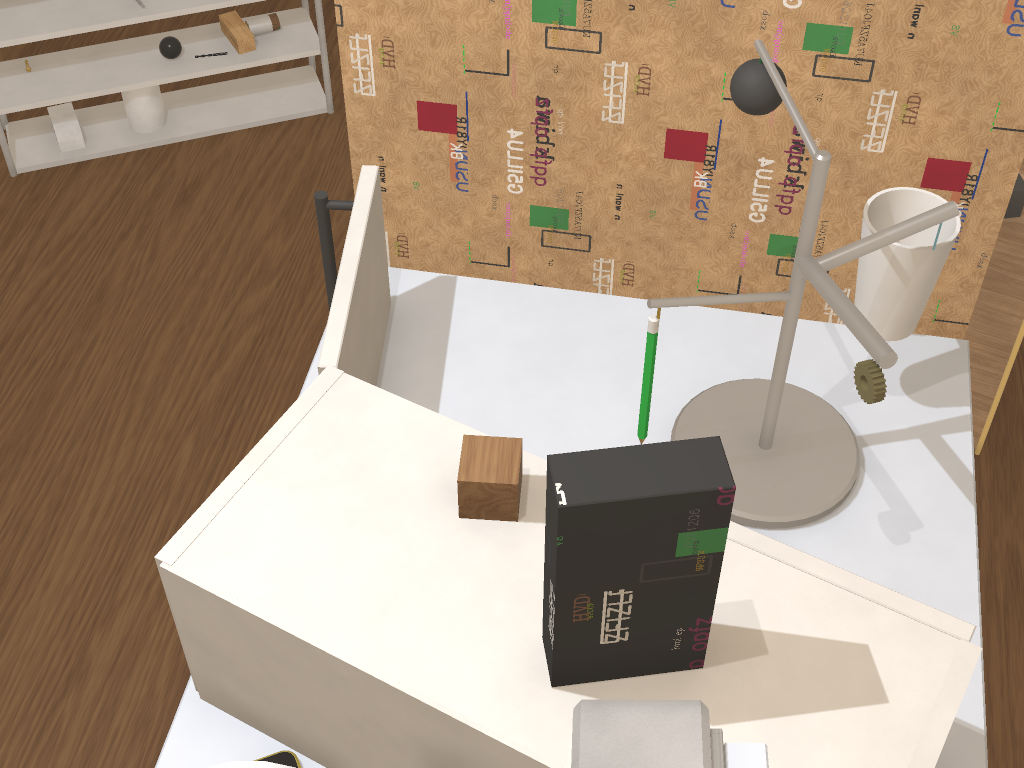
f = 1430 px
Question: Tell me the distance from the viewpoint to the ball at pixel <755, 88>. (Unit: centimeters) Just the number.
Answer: 99.4

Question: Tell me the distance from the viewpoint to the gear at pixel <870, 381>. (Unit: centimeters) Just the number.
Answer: 91.6

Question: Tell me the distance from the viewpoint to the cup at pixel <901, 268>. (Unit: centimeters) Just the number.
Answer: 104.9

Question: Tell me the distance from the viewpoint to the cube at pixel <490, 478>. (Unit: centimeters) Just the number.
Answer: 88.7

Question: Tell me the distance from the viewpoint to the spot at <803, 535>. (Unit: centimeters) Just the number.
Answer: 110.2

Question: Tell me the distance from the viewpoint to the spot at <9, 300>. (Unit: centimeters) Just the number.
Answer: 250.2

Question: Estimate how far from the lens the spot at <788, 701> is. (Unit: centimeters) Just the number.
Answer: 82.3

